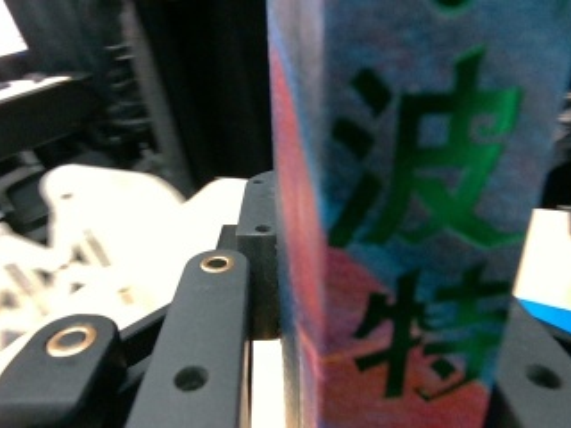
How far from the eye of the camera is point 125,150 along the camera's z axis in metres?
2.041

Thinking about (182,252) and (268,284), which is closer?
(268,284)

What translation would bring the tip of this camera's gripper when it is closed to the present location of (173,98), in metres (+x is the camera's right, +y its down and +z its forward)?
(-0.411, -0.415, 1.282)

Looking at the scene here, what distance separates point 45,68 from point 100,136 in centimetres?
45.6

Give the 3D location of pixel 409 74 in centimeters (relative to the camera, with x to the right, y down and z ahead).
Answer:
(1.2, -1.3, 3.6)

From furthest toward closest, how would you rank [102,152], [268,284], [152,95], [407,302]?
[102,152], [152,95], [268,284], [407,302]

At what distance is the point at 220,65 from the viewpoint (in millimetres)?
1339

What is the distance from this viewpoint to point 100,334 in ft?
0.203

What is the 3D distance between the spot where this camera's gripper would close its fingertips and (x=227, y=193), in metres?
0.487

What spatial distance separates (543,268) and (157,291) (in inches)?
13.76

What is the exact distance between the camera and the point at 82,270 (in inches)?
13.28

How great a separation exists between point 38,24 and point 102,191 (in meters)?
2.009

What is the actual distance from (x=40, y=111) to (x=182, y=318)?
144.8cm

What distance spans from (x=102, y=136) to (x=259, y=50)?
926 millimetres

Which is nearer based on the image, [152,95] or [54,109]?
[54,109]

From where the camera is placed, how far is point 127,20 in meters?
1.305

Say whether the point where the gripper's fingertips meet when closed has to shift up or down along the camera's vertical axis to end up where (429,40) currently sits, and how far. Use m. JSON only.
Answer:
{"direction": "up", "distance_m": 0.018}

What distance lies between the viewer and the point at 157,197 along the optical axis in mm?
258

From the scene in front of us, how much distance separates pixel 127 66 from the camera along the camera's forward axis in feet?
5.865

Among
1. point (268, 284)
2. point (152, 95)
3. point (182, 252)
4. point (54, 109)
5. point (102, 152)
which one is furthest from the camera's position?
point (102, 152)

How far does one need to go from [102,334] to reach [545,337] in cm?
7.0

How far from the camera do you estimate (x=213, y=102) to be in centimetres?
145.5

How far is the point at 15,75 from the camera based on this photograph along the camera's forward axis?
67.79 inches

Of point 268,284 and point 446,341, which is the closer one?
point 446,341

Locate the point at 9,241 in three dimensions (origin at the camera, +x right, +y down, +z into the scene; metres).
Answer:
(-0.206, 0.021, 0.290)

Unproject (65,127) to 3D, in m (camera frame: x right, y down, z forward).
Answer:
(-0.751, -0.295, 1.320)

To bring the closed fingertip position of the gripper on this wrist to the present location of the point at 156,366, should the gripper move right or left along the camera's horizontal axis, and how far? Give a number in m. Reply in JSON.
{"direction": "left", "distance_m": 0.029}
